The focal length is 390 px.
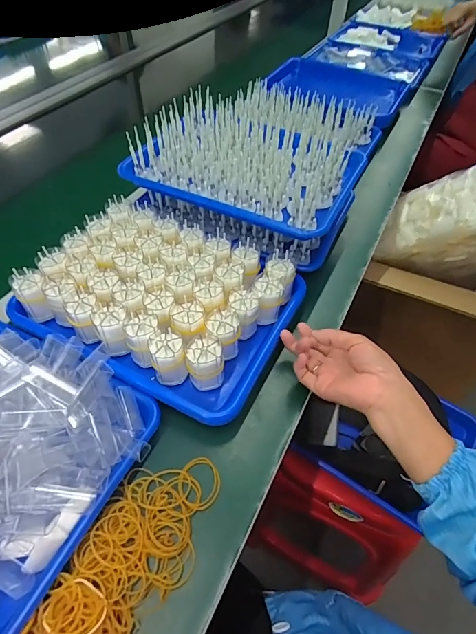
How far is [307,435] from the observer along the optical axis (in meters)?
0.651

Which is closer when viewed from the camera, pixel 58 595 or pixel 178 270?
pixel 58 595

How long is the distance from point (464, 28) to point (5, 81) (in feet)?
5.969

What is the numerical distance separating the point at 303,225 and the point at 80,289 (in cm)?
29.3

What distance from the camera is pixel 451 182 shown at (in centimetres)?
80.9

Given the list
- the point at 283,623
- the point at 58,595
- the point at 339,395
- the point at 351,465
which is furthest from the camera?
the point at 351,465

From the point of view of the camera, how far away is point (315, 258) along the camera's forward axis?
59.5cm

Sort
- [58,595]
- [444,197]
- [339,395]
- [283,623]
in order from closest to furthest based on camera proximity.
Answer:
[58,595] → [339,395] → [283,623] → [444,197]

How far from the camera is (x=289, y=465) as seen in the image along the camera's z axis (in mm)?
679

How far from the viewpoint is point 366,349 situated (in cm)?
40.2

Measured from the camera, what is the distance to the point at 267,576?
97.0cm

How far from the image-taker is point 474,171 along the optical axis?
0.776m

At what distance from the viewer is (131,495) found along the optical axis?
38.1 centimetres

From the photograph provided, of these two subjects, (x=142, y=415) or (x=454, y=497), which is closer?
(x=454, y=497)

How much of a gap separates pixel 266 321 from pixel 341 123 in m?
0.589

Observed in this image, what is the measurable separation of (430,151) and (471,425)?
852 mm

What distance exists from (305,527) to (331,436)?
44.4 centimetres

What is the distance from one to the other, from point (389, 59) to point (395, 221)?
62.8 cm

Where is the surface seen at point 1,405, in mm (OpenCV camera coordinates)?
(-234, 88, 382)

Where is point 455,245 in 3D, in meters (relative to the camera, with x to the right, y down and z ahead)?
(0.451, -0.148, 0.801)

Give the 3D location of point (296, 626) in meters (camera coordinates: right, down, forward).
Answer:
(0.065, 0.348, 0.433)

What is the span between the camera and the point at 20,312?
496 mm
